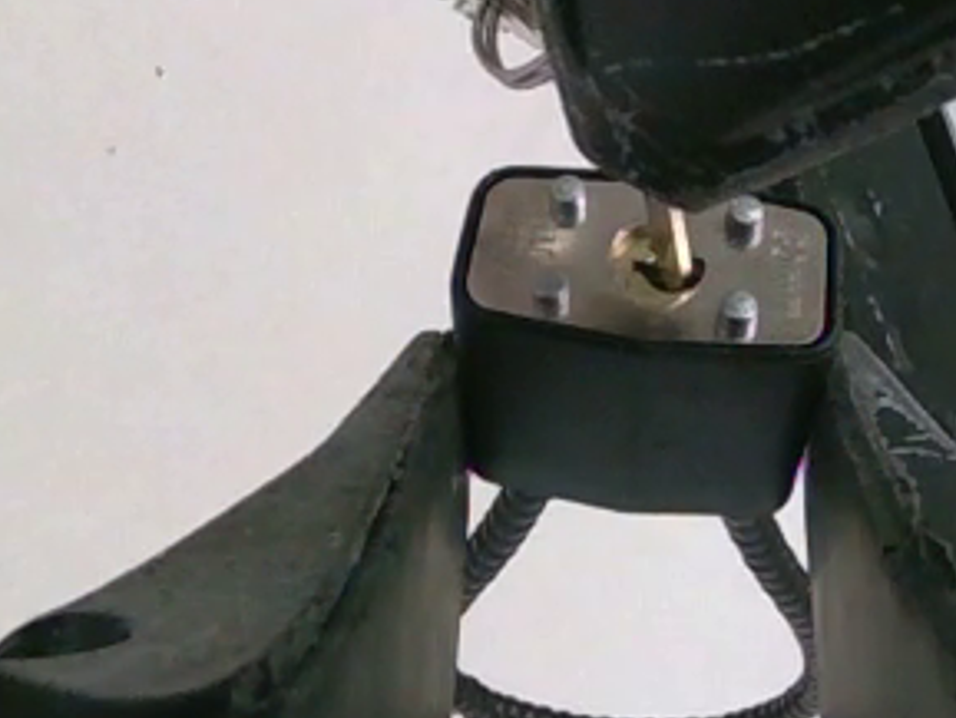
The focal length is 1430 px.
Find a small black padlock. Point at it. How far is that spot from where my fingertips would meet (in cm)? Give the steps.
Where the fingertips would meet: pixel (645, 358), depth ~ 14.9 cm
Small black padlock: pixel (643, 319), depth ~ 12.1 cm
Forward = object depth - fingertip depth = 12.1 - 14.9 = -2.8 cm
Right of the fingertips ~ 0.0 cm
Down from the fingertips ~ -0.7 cm
Total distance = sqrt(forward**2 + right**2 + down**2) = sqrt((-2.8)**2 + 0.0**2 + (-0.7)**2) = 2.9 cm
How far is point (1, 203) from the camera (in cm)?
34.4
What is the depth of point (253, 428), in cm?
36.5
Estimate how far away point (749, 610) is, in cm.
40.7
